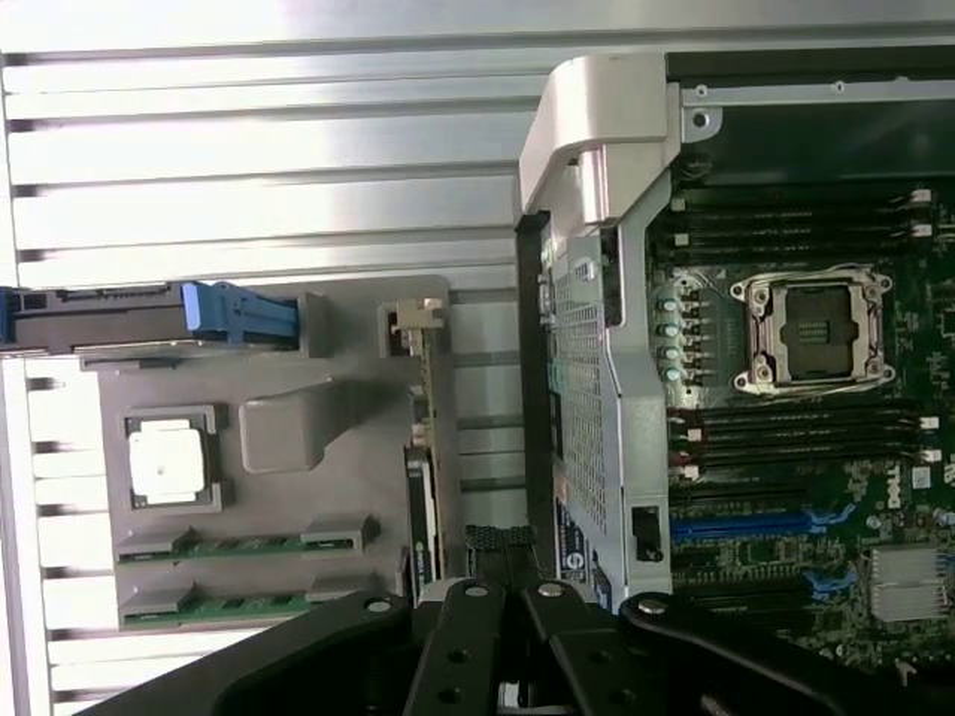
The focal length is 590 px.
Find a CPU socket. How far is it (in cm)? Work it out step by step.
Location: (816, 343)
Endpoints: (749, 333), (882, 329)
Apparent size = √((882 − 749)² + (333 − 329)²) = 133 px
Actual size ≈ 8.2 cm
Distance from the camera = focal length × actual size / apparent size = 590 × 8.2 / 133 = 36.4 cm
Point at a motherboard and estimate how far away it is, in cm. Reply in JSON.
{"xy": [800, 302], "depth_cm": 35.5}
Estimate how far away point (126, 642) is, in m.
0.370
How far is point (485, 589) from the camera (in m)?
0.108
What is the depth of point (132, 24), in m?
0.360
